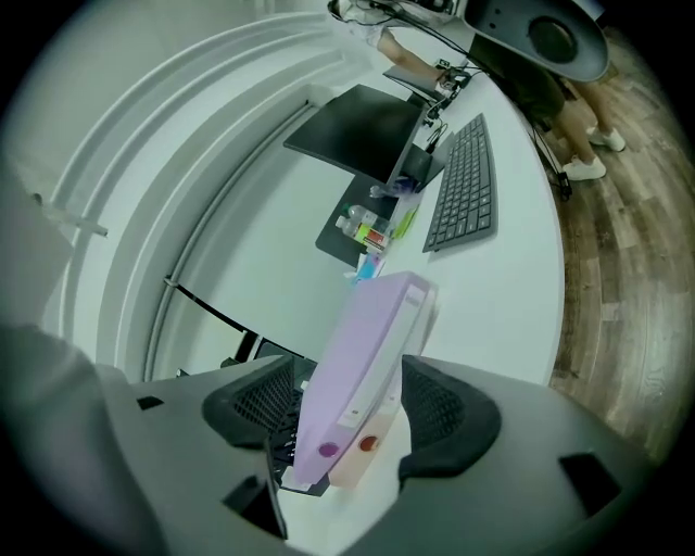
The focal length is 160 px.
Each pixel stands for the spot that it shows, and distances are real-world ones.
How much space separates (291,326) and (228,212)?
30.82 inches

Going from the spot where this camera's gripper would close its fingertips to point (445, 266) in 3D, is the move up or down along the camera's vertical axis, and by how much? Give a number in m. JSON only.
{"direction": "up", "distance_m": 0.067}

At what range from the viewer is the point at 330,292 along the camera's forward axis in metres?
0.89

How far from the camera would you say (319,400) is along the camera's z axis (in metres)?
0.22

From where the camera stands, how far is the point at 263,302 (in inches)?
32.32

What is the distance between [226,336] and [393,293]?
0.97 m

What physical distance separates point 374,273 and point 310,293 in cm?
45.0

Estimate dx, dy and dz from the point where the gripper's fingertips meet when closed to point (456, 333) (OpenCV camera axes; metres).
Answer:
(0.133, 0.014, 0.054)

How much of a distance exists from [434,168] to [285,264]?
2.647 ft

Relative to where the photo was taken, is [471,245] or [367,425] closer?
[367,425]

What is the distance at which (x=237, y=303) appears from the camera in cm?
79.5

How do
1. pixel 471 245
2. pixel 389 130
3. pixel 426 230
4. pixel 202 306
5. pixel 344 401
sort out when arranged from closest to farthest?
1. pixel 344 401
2. pixel 471 245
3. pixel 426 230
4. pixel 389 130
5. pixel 202 306

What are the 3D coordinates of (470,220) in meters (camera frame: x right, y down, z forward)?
(0.173, -0.076, 0.189)

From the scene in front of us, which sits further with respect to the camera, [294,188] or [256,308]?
[294,188]

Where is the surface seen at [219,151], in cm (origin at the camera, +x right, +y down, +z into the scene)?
(-72.8, -71.7, 66.8)

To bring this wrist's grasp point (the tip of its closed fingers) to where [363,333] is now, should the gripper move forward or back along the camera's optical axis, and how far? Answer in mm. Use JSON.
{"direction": "forward", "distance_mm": 110}

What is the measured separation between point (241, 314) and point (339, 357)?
2.562 feet

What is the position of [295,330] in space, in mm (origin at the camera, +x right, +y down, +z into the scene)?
(-268, 297, 834)

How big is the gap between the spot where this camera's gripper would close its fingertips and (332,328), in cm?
79.8

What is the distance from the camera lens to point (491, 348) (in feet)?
0.37

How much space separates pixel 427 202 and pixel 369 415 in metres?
0.51

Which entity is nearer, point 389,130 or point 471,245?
point 471,245

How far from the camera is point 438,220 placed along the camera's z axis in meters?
0.27

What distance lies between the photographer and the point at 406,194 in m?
0.60

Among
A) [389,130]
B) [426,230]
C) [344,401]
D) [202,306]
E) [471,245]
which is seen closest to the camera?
[344,401]

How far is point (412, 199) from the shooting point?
57.1cm

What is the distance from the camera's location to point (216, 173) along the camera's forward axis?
2.407ft
